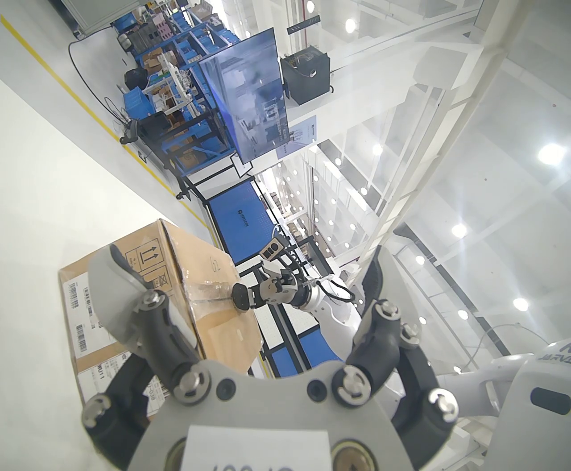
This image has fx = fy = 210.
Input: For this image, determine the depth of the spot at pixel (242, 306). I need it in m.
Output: 0.428
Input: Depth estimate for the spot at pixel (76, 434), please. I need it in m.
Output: 0.198
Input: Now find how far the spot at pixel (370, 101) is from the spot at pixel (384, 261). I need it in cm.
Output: 467.4
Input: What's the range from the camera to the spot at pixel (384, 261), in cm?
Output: 10.7
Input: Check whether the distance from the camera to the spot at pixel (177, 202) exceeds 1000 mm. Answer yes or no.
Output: yes
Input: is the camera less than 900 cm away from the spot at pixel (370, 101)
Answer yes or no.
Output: yes
